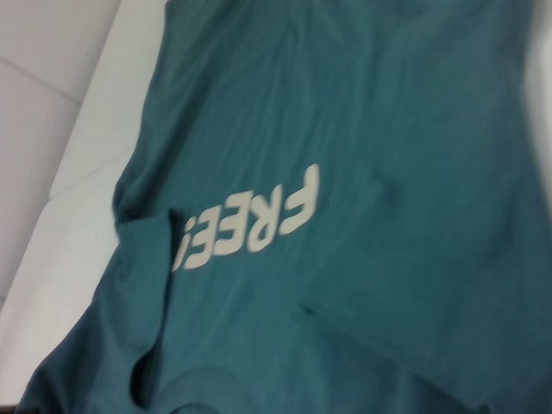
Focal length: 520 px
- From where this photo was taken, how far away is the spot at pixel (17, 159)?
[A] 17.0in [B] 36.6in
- B
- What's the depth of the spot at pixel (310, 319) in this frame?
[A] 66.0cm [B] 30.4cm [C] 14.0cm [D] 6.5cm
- B
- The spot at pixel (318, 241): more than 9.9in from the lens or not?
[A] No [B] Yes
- B
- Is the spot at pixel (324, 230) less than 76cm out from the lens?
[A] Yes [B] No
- A
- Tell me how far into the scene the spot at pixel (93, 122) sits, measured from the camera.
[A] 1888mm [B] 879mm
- B
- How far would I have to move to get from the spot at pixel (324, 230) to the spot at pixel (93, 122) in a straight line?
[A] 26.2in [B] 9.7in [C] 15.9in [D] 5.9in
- A
